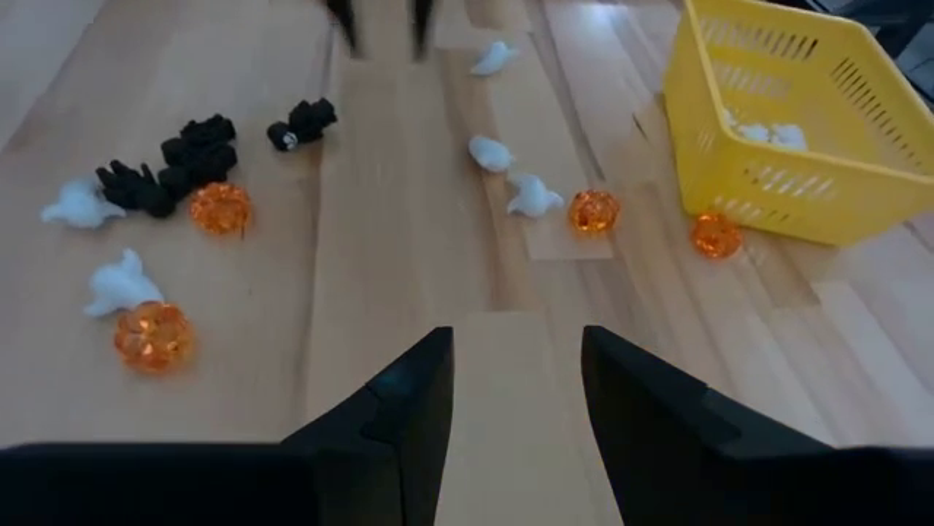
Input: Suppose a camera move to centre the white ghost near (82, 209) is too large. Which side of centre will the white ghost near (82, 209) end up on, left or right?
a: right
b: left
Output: a
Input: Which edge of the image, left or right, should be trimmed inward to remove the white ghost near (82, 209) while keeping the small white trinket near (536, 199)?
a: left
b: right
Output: a
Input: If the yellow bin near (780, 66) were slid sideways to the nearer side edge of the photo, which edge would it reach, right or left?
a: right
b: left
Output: a
